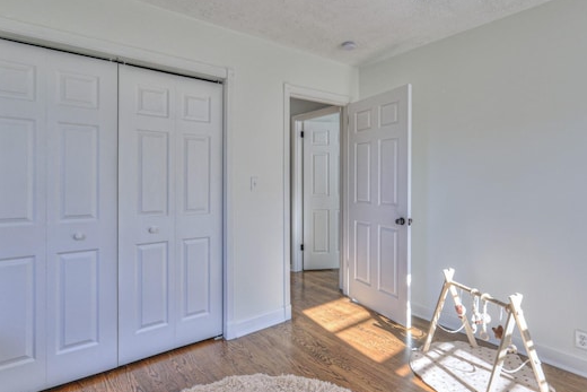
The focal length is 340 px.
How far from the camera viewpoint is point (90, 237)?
7.01ft

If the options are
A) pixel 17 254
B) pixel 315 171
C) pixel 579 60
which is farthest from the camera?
pixel 315 171

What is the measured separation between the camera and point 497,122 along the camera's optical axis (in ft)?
8.66

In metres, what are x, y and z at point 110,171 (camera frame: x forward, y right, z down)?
(2.20, -1.19, -0.16)

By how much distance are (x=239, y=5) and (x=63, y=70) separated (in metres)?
1.19

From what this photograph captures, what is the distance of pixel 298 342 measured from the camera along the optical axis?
2662 mm

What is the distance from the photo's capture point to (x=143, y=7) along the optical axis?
2.29 m

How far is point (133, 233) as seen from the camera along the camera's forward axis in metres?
2.30

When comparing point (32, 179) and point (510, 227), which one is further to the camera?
point (510, 227)

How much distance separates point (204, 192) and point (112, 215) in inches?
26.3

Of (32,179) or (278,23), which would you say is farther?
(278,23)

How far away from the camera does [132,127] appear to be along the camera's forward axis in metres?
2.28

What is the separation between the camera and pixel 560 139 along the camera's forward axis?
7.63 ft

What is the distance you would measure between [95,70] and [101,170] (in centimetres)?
62

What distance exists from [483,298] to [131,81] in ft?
8.70

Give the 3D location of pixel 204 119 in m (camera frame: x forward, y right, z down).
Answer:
(2.61, -0.68, -0.58)

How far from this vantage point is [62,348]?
204 centimetres

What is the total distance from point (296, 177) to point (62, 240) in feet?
10.4

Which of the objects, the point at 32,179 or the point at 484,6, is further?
the point at 484,6

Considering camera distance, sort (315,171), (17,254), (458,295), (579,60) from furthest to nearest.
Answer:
(315,171) > (458,295) > (579,60) > (17,254)

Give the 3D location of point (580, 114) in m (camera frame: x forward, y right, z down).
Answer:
(2.24, 1.83, -0.52)

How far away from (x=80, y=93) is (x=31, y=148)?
0.44 m

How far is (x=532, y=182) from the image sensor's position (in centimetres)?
245
